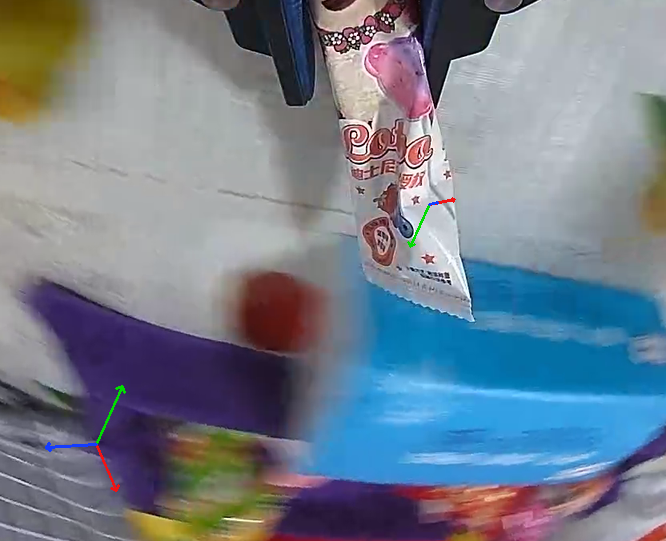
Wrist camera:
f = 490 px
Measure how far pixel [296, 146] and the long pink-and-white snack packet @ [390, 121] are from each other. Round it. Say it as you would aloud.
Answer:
five centimetres
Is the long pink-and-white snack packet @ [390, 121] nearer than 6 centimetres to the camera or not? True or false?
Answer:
false
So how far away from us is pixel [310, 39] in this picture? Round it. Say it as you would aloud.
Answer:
ten centimetres
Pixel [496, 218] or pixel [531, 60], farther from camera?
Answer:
pixel [496, 218]
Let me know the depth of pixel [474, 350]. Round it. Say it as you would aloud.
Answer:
fifteen centimetres
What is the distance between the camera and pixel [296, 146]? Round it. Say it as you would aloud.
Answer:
fifteen centimetres
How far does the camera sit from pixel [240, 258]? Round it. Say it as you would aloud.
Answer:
eighteen centimetres
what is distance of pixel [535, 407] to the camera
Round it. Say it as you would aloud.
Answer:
fifteen centimetres
